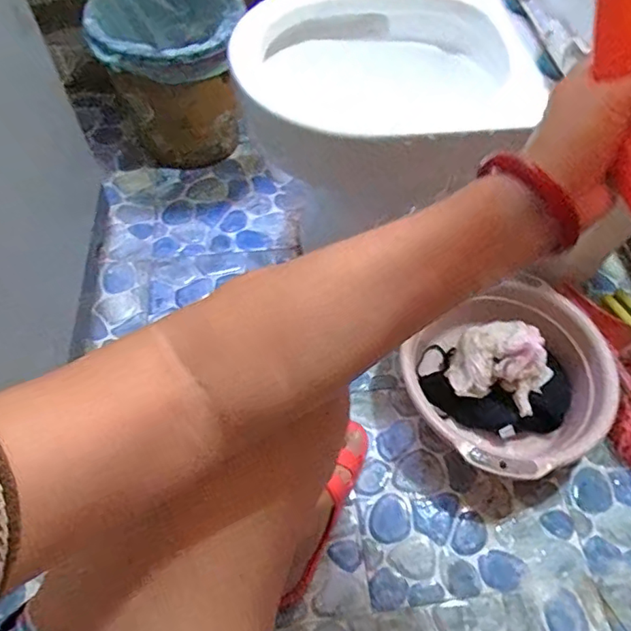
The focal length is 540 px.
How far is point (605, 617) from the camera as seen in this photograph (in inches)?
27.02

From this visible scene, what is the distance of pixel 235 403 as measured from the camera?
0.288 m

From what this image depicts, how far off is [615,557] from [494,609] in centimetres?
18.6

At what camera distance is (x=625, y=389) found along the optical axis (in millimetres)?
756

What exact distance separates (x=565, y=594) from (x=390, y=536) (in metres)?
0.236

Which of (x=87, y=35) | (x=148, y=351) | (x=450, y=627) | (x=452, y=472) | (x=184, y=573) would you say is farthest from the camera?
(x=87, y=35)

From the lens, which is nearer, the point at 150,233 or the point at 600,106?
the point at 600,106

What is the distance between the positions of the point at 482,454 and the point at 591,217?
0.451 metres

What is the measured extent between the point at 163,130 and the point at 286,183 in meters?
0.249

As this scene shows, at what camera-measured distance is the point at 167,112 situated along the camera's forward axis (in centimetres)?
98.9

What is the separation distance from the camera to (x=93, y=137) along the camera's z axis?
110.9cm

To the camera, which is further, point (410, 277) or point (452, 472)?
point (452, 472)

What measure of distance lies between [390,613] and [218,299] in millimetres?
567

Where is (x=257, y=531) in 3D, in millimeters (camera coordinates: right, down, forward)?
(-41, 157, 402)

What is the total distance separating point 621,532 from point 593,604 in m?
0.108

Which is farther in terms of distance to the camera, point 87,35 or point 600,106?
point 87,35

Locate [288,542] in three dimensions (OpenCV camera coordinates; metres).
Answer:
(-0.020, 0.170, 0.416)

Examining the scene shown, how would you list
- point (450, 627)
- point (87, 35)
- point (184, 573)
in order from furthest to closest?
point (87, 35)
point (450, 627)
point (184, 573)

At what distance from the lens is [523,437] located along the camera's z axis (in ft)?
2.611

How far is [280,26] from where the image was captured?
731 mm

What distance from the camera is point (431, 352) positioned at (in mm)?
873

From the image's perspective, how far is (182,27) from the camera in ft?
3.532

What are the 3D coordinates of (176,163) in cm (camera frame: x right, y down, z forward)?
(-27.7, -30.5, 109.8)
